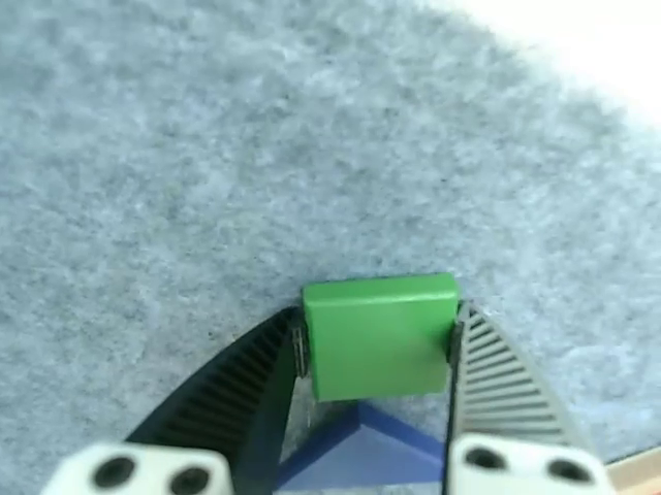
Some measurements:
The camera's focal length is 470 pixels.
Could you tell me the width of the green square? Round it.
Answer: 4 centimeters
How far off is the green square from whoever took this picture? Round it.
Answer: 12 centimeters
